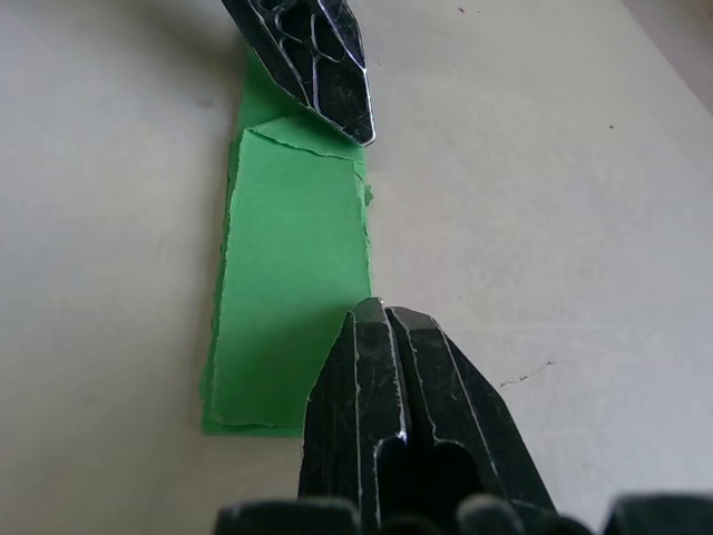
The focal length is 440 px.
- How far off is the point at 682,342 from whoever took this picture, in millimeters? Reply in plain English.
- The point at 682,342 sits 153 millimeters from the camera.
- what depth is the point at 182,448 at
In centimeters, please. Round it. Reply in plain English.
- Looking through the camera, the point at 182,448 is about 9 centimeters away.
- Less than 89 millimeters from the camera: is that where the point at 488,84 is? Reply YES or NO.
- NO.
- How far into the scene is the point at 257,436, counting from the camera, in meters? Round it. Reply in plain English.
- The point at 257,436 lies at roughly 0.09 meters from the camera.
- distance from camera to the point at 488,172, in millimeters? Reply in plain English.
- The point at 488,172 appears at a camera distance of 161 millimeters.
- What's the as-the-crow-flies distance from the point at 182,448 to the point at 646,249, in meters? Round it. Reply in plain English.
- Taking depth into account, the point at 182,448 and the point at 646,249 are 0.18 meters apart.
